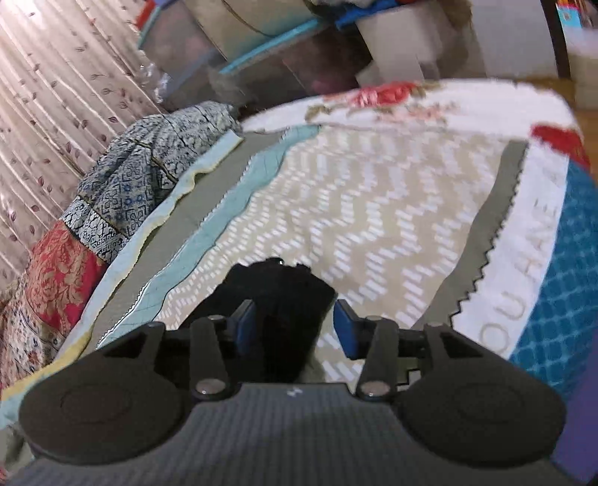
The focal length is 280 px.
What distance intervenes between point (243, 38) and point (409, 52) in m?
0.397

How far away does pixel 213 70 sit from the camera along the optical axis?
2.399 feet

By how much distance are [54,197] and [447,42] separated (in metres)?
1.457

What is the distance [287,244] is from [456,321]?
17.3 cm

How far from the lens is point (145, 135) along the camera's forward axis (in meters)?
0.687

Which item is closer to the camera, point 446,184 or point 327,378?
point 327,378

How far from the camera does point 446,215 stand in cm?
19.0

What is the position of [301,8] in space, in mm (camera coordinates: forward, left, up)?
(402, -20, 451)

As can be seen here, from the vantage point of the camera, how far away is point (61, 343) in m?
0.480

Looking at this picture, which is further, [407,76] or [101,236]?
[101,236]

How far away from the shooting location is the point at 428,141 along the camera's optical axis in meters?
0.254

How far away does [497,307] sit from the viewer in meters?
0.127

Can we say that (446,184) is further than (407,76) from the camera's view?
No

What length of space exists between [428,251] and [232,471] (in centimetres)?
18.5

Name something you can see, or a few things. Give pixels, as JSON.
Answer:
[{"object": "pants", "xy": [277, 295]}]

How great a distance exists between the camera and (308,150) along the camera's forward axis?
370 mm

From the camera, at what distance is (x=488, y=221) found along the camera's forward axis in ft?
0.539

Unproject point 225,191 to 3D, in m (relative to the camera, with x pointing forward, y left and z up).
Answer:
(0.443, 0.107, 0.080)
